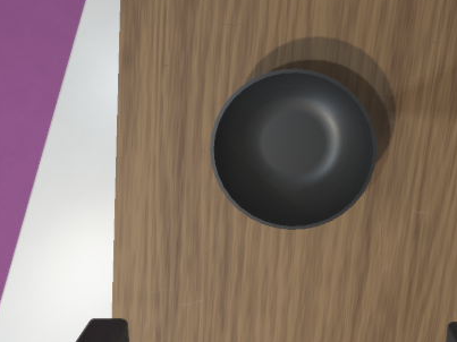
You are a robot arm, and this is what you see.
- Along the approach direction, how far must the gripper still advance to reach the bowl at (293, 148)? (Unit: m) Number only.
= 0.261
